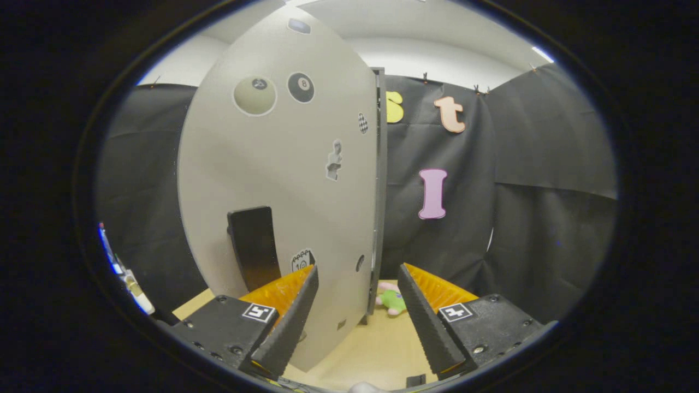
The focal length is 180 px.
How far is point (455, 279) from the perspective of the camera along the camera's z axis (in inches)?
37.46

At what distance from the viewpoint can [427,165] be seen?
0.908m

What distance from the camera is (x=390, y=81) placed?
87.1 cm

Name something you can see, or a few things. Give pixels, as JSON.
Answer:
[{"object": "light wooden floor board", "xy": [371, 349]}, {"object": "dark rectangular handle", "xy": [254, 246]}]

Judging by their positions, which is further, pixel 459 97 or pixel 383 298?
pixel 459 97

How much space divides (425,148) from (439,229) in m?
0.548

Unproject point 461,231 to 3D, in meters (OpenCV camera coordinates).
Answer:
(0.651, 0.231, 0.915)

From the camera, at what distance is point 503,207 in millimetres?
744

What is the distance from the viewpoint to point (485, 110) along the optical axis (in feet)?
2.479

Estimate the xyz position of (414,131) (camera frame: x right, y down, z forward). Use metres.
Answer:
(0.343, -0.439, 0.895)

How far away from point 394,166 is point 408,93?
576 millimetres

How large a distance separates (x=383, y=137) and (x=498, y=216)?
3.090ft

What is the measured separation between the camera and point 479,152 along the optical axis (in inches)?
32.55

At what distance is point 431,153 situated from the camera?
0.896 meters

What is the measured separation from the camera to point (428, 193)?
0.924 metres

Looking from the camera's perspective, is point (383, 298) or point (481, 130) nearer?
point (383, 298)

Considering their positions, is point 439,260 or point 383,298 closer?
point 383,298

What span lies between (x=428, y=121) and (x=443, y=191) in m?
0.480
